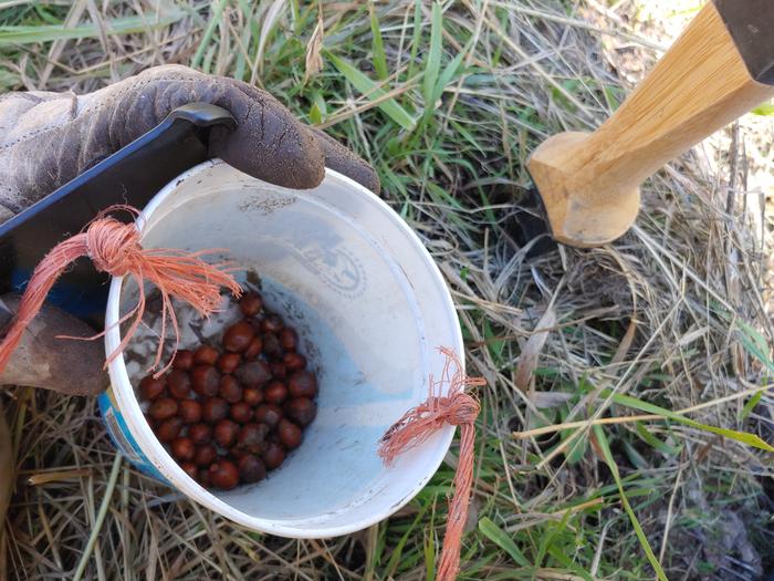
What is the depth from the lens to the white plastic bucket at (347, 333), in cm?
35.1
